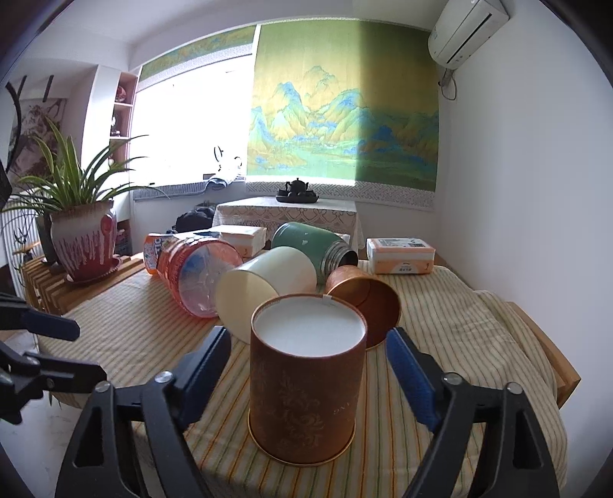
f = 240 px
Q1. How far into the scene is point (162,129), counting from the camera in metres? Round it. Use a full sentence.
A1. The estimated depth of point (162,129) from the camera is 2.2 metres.

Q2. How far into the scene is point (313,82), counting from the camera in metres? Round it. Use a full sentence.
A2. The estimated depth of point (313,82) from the camera is 1.4 metres.

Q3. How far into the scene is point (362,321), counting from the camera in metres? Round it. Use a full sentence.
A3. The estimated depth of point (362,321) from the camera is 0.1 metres.

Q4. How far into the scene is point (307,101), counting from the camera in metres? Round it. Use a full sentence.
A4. The estimated depth of point (307,101) from the camera is 1.4 metres.

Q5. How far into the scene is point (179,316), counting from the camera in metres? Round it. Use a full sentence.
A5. The estimated depth of point (179,316) from the camera is 0.2 metres.

